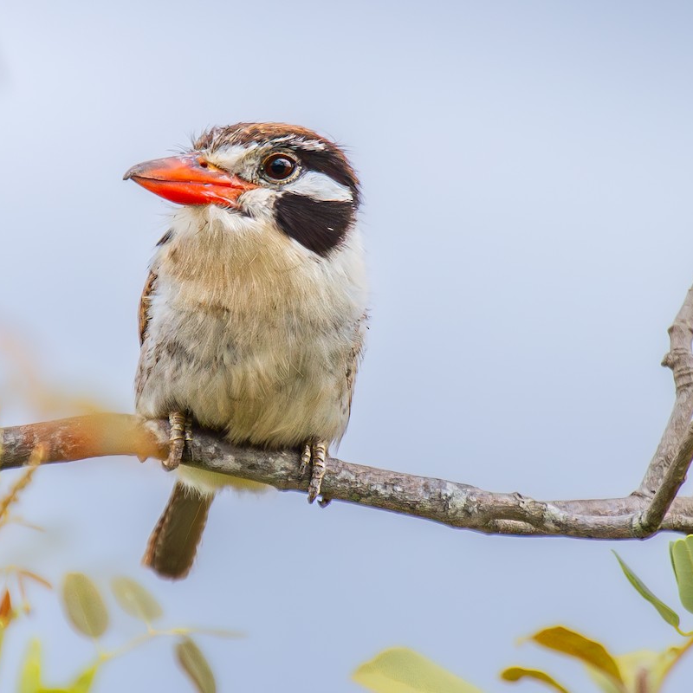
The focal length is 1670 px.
Distance of the bird from the lens?
Options: 317 mm | 563 mm
563 mm
Give me the depth of pixel column 216, row 281.
Options: 168 mm | 563 mm | 308 mm | 1031 mm
563 mm
What's the distance from my viewpoint to pixel column 275, row 240?
Options: 322 mm | 183 mm | 567 mm
567 mm
Checking: how far is pixel column 178, row 369 from my camera right now?
Options: 573 mm | 922 mm | 1485 mm
573 mm
Could you check if pixel column 185, row 404 is closer to the camera than 400 mm?
Options: No | Yes
No
Could you work out the distance between the bird at column 249, row 310 and pixel column 216, row 281 (millimeters)?
14 mm.
